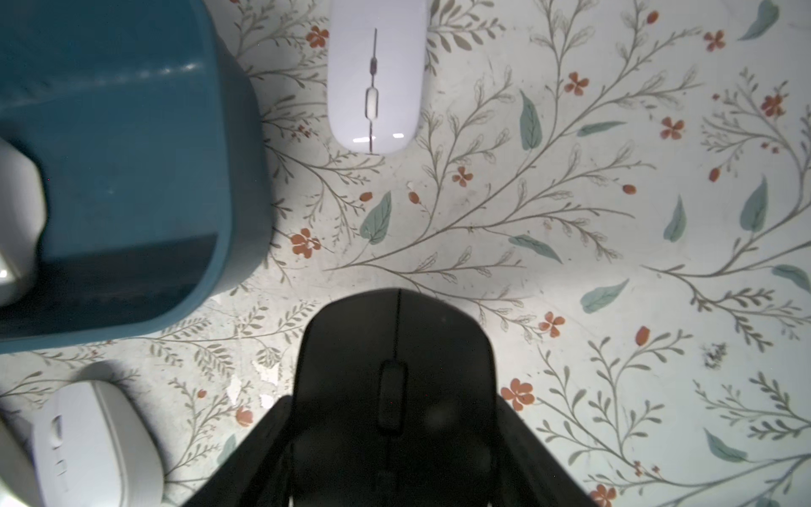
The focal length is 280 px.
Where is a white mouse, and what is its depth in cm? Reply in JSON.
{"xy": [378, 30], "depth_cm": 17.3}
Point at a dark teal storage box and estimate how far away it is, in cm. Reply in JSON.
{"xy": [131, 110], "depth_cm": 19.1}
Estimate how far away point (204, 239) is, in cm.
18.9
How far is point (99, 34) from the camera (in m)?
0.157
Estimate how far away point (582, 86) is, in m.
0.180
